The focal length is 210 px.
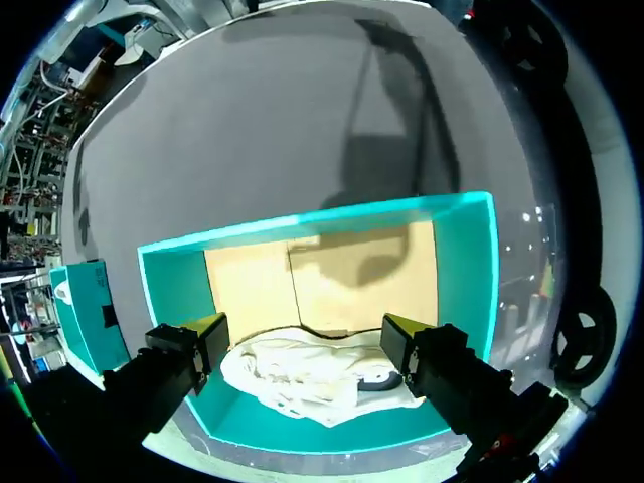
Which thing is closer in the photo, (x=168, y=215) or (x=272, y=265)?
(x=272, y=265)

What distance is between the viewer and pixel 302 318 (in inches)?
12.02

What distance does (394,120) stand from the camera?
0.284 metres

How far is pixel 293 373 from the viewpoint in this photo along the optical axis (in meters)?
0.220

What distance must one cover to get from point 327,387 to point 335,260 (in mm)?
171

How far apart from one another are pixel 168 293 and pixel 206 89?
403 millimetres

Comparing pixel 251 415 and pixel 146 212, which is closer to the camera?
pixel 251 415

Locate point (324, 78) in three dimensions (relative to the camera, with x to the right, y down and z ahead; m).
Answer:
(0.016, -0.283, 0.294)

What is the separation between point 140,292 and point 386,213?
0.505 metres

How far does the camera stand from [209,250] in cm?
31.3

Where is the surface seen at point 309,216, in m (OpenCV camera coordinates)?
(-0.005, -0.018, 0.162)

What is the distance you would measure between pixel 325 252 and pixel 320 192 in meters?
0.085

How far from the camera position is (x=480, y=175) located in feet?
0.881

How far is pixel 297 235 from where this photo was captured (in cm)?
26.3

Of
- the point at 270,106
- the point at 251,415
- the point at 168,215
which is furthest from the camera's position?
the point at 168,215

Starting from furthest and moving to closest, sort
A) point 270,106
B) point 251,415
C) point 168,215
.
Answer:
1. point 168,215
2. point 270,106
3. point 251,415

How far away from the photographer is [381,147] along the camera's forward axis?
0.288 m

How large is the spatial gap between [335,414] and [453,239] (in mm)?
257

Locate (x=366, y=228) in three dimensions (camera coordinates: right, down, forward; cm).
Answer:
(6.7, -1.6, 27.2)

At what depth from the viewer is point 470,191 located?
0.894ft

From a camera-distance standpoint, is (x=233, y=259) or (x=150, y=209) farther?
(x=150, y=209)

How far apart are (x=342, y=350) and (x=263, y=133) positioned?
1.123ft

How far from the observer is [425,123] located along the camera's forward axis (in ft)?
0.913
